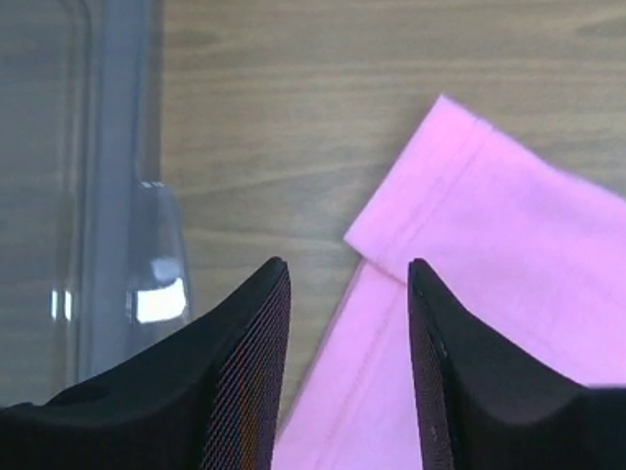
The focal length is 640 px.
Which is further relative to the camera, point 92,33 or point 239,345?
point 92,33

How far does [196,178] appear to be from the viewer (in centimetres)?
26.7

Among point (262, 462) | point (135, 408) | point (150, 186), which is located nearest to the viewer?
point (135, 408)

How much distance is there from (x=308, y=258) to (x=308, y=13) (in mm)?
102

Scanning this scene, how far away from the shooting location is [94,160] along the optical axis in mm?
272

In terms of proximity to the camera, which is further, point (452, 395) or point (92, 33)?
point (92, 33)

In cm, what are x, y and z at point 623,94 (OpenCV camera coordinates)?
(12.6, -5.7, 24.7)

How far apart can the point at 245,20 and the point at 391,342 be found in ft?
0.477

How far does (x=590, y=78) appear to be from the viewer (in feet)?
0.818

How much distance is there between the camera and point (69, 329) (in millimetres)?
270

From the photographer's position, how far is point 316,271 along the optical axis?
25.8 centimetres

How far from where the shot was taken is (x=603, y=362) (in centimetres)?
24.1

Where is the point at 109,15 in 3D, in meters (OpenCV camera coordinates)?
(-0.086, -0.093, 0.275)

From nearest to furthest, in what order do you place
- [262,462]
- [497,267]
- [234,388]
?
[234,388]
[262,462]
[497,267]

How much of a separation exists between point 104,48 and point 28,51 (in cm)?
3.3

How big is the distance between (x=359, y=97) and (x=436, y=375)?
180 mm

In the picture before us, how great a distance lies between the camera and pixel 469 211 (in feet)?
0.817

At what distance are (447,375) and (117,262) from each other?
20.9 cm

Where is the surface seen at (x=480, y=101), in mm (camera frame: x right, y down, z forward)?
(68, -55, 254)

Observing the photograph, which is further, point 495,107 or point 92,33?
point 92,33

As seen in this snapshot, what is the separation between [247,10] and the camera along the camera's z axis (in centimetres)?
26.9

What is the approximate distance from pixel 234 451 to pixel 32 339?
199 mm

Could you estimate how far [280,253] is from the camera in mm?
261
